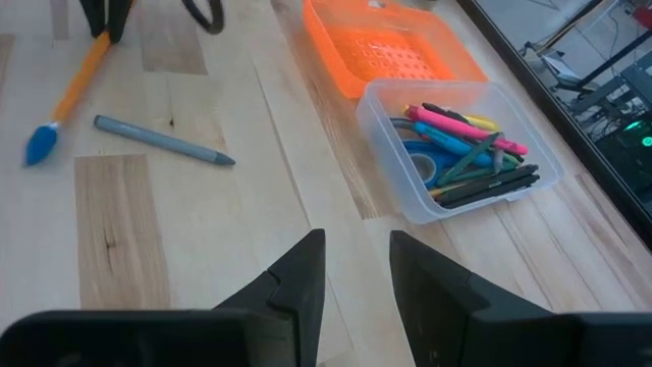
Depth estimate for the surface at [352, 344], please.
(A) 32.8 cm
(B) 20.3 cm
B
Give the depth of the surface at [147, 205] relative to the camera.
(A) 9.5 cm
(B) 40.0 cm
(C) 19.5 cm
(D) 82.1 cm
C
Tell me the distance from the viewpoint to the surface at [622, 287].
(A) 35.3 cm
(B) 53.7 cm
A
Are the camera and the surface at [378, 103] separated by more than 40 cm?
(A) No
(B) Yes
A
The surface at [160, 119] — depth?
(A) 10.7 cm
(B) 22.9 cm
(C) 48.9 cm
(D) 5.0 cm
B
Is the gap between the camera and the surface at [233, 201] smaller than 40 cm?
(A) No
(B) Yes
B
